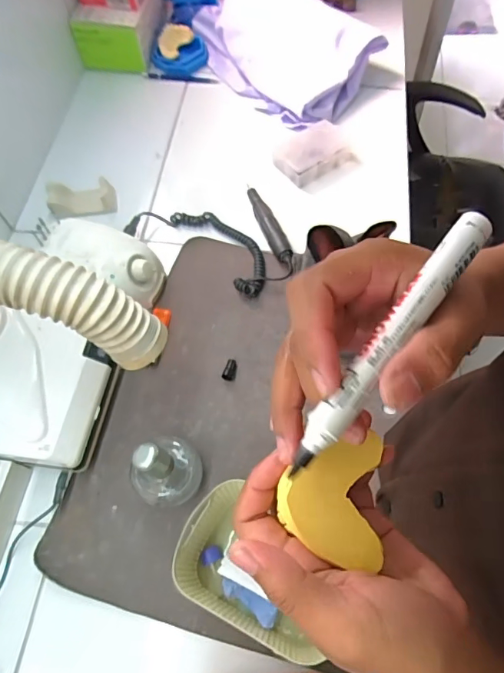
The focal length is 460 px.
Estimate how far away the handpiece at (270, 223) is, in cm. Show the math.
Edge pixels: (249, 188), (290, 268)
Real size: about 13.5 cm
Size in the image = sqrt((290 - 249)^2 + (268 - 188)^2) = 90 px
Distance from the camera = focal length * real size / size in the image = 460 * 13.5 / 90 = 69.0 cm
